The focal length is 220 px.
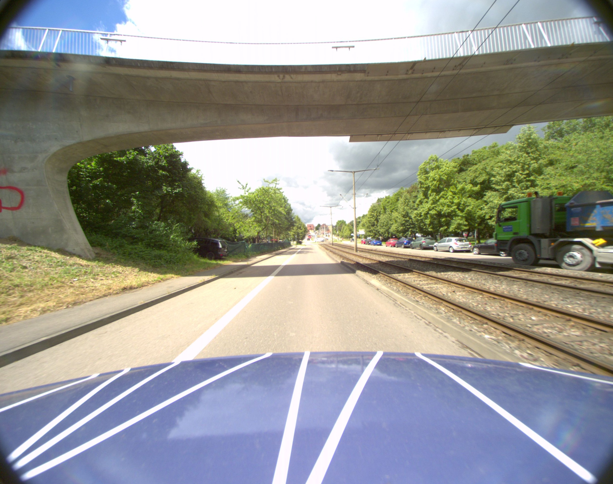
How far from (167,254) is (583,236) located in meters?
19.0

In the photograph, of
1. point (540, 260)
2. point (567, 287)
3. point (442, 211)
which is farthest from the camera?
point (442, 211)

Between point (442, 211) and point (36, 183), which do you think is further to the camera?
point (442, 211)

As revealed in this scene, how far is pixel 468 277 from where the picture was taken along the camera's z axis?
7.92 meters

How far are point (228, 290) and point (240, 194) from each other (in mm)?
16896

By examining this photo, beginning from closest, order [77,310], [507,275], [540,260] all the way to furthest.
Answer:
1. [77,310]
2. [507,275]
3. [540,260]

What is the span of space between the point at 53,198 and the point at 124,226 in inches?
172

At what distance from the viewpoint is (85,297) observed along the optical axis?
6053 millimetres

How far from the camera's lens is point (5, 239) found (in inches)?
333

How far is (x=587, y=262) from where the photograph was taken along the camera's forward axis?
762 centimetres

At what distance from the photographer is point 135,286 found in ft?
24.4

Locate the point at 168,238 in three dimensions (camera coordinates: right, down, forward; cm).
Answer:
(-836, -37, 1296)

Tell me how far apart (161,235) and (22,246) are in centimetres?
510

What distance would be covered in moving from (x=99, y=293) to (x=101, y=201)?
30.0ft

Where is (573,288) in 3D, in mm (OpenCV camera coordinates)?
(7785, 1280, 6299)

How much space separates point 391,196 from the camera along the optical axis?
6420cm

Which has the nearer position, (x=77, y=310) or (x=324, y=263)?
(x=77, y=310)

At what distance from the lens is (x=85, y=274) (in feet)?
25.0

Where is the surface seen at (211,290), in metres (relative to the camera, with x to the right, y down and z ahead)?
(-3.51, 1.69, 7.88)

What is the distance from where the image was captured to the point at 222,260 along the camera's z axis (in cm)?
1702

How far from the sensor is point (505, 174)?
61.1 feet

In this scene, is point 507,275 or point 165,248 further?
point 165,248

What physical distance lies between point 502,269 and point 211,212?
22.7 meters
